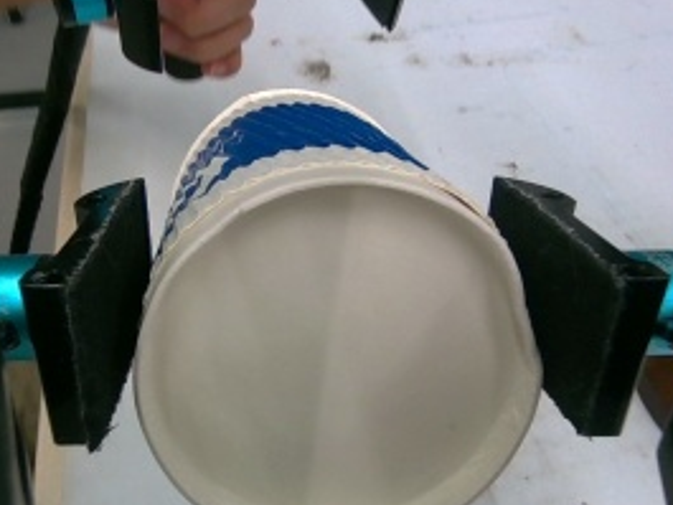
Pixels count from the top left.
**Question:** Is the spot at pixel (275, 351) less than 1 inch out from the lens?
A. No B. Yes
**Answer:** A

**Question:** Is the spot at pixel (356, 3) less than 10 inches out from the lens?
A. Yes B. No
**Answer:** B

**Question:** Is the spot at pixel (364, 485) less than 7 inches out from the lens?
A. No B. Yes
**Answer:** B

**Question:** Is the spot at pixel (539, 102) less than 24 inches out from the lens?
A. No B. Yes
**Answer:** B

